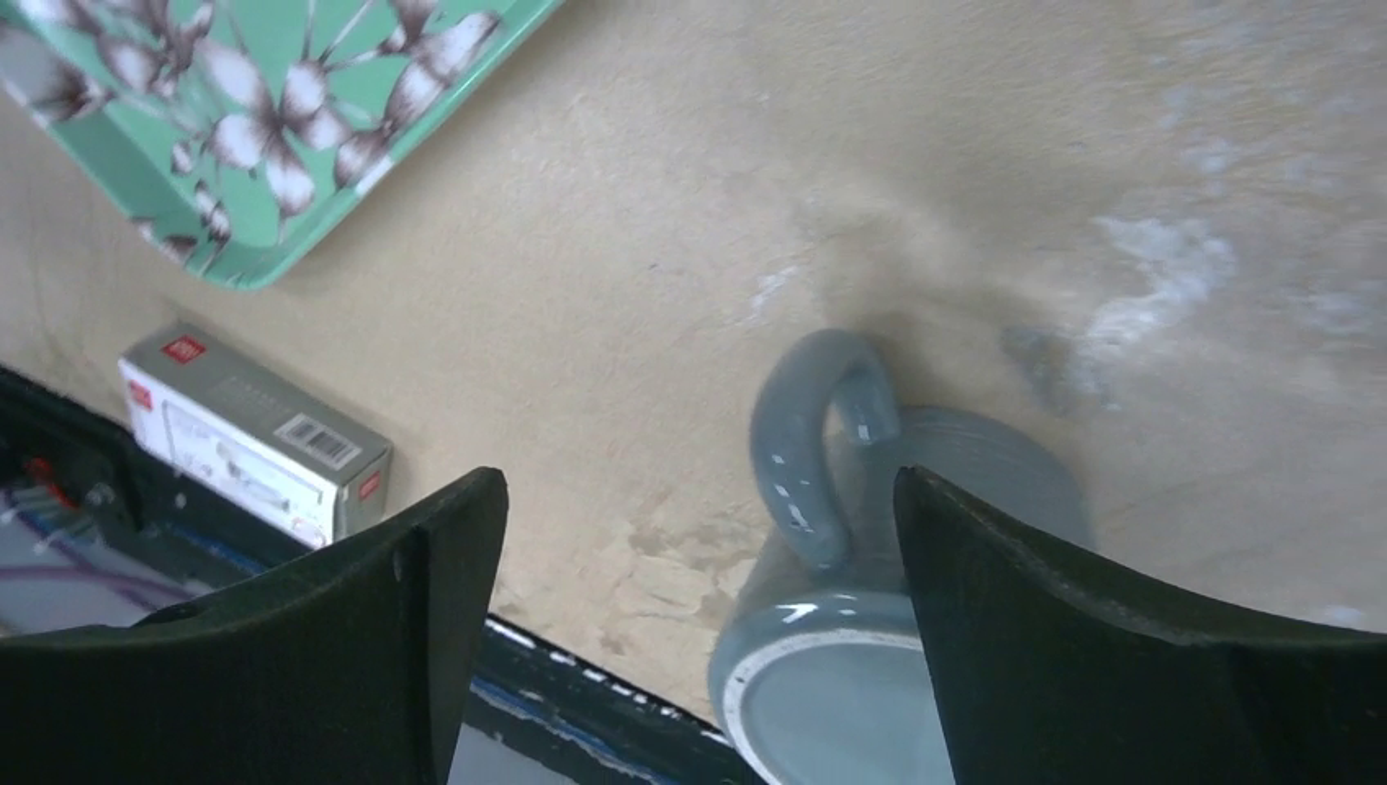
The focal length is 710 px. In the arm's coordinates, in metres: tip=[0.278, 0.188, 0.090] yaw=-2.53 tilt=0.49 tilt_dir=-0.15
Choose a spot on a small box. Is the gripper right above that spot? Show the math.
Small box: at (228, 424)
Going straight down, the gripper lands at: (796, 322)
Gap right in the picture ≈ -0.226 m
Gap up in the picture ≈ -0.069 m
Picture right, in the arm's axes = (cos(yaw), sin(yaw)) = (cos(-2.53), sin(-2.53)) = (-0.819, -0.574)
Picture up, in the arm's axes = (-sin(yaw), cos(yaw)) = (0.574, -0.819)
Move = gap right * picture right + gap up * picture up = -0.226 * (-0.819, -0.574) + (-0.069) * (0.574, -0.819) = (0.145, 0.186) m
New position = tip + move = (0.278, 0.188) + (0.145, 0.186) = (0.423, 0.374) m
Distance to move = sqrt(0.145^2 + 0.186^2) = 0.236 m
Lined up (within 0.02 m)? 0.236 >= 0.02, so no
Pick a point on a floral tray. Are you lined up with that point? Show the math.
Floral tray: at (237, 110)
Going straight down, the gripper lands at: (796, 322)
Gap right in the picture ≈ -0.191 m
Gap up in the picture ≈ 0.050 m
Picture right, in the arm's axes = (cos(yaw), sin(yaw)) = (cos(-2.53), sin(-2.53)) = (-0.819, -0.574)
Picture up, in the arm's axes = (-sin(yaw), cos(yaw)) = (0.574, -0.819)
Move = gap right * picture right + gap up * picture up = -0.191 * (-0.819, -0.574) + 0.050 * (0.574, -0.819) = (0.185, 0.069) m
New position = tip + move = (0.278, 0.188) + (0.185, 0.069) = (0.463, 0.257) m
Distance to move = sqrt(0.185^2 + 0.069^2) = 0.197 m
Lined up (within 0.02 m)? 0.197 >= 0.02, so no
